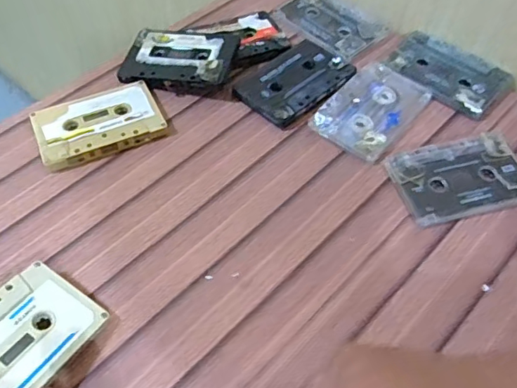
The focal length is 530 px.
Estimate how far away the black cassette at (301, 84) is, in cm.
46.9
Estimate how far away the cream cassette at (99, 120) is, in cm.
43.5
